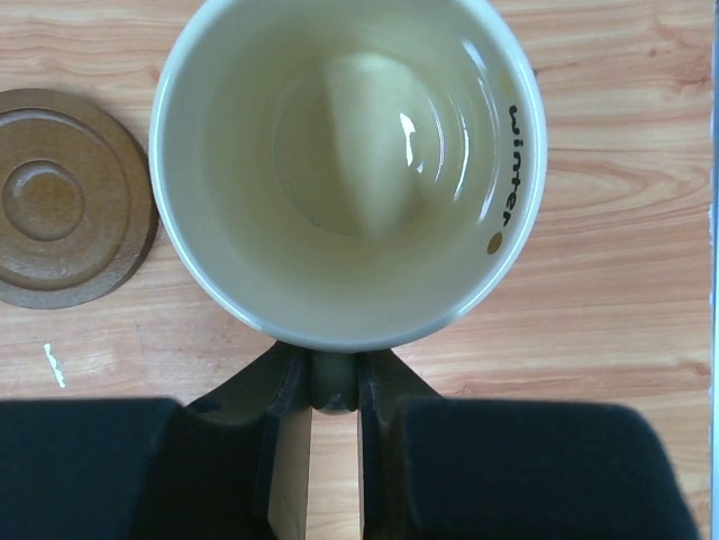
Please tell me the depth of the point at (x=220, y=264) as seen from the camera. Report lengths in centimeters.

~10.0 cm

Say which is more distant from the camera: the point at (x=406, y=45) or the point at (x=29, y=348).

the point at (x=29, y=348)

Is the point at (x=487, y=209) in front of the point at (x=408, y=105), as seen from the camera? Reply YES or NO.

YES

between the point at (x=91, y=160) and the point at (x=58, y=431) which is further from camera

the point at (x=91, y=160)

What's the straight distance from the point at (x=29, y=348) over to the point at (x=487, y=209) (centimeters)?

~25.4 cm

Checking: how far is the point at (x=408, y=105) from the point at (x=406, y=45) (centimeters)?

~2.2 cm

